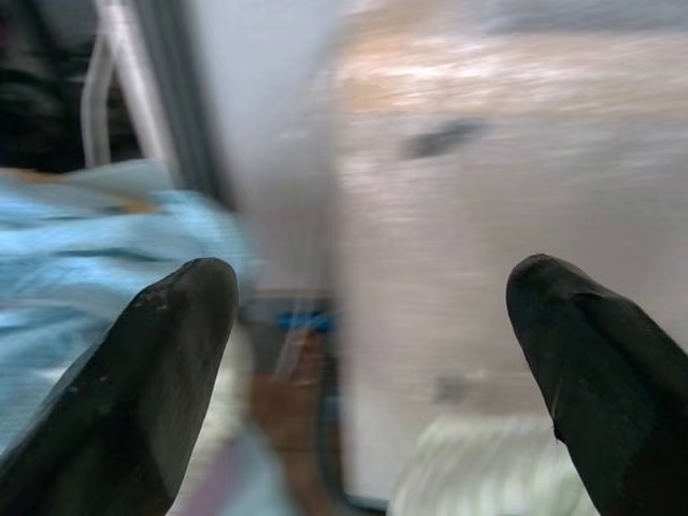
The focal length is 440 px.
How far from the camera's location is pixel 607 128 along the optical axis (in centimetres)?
30.8

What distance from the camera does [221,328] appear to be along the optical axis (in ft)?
0.32

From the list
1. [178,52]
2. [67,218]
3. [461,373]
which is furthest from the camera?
[178,52]

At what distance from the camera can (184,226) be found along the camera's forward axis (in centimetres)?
38.3

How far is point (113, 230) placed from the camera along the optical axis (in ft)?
1.14

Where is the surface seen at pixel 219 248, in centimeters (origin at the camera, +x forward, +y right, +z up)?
(38.2, -11.2, 0.6)

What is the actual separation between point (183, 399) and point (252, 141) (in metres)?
0.93

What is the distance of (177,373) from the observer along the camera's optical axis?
6.9cm

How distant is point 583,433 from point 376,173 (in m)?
0.29

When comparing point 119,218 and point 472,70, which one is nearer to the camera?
point 472,70

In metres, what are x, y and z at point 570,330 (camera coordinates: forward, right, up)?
(0.075, 0.038, -0.013)

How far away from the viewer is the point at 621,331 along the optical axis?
6.7 cm

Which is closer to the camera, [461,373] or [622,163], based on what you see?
[622,163]

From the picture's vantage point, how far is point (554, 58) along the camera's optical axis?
296 millimetres

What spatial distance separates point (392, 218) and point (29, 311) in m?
0.27

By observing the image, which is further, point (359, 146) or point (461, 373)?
point (461, 373)

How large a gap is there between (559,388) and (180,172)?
37.86 inches

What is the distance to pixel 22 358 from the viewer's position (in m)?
0.27

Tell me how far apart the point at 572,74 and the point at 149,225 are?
1.117 ft

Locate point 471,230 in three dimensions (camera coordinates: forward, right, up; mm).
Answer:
(356, 100, 21)

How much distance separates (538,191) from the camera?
336mm

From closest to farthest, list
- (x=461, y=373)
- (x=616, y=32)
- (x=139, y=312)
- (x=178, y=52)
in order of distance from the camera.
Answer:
1. (x=139, y=312)
2. (x=616, y=32)
3. (x=461, y=373)
4. (x=178, y=52)

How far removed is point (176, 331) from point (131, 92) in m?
1.04
